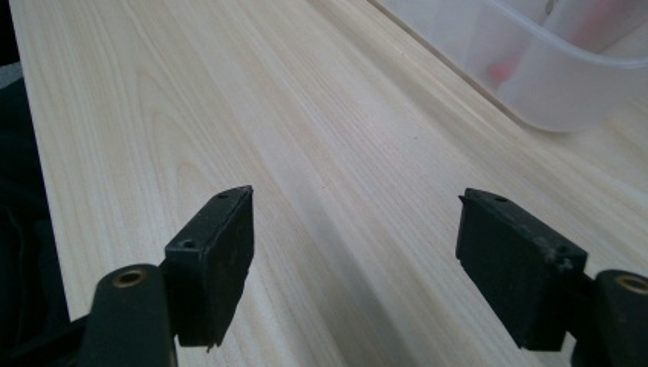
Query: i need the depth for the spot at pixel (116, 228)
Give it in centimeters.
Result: 16.0
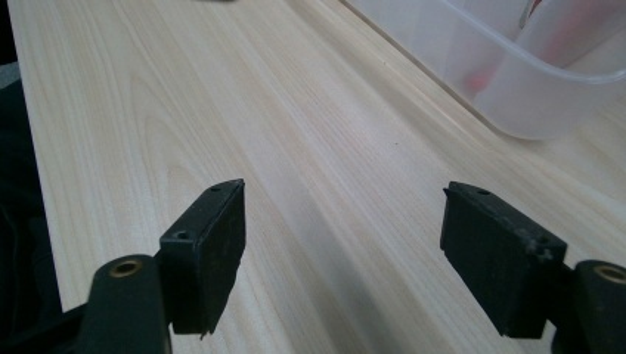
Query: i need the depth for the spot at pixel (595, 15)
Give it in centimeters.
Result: 13.8
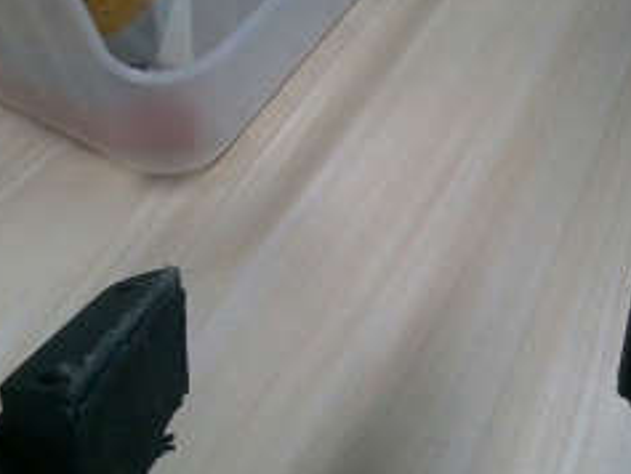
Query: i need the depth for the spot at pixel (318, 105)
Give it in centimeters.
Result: 21.3
